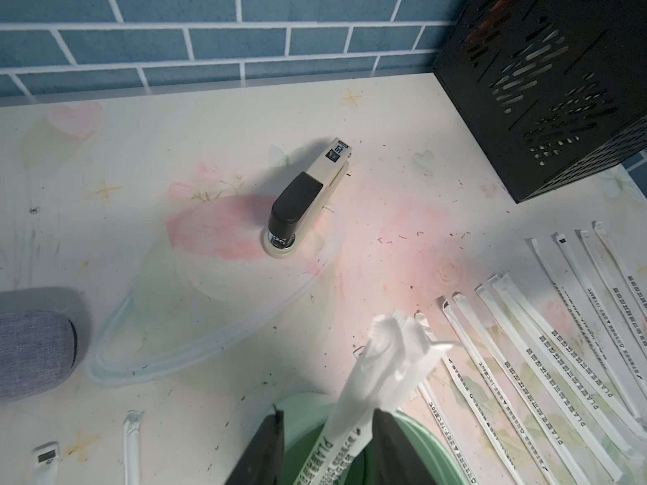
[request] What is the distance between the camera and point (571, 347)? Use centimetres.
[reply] 32.8
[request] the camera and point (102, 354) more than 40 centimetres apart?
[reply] No
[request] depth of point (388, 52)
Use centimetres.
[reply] 45.0
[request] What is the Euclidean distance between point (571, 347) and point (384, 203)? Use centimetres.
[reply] 28.3
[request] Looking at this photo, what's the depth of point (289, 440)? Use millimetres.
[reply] 183
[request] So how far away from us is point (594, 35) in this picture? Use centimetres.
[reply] 29.1
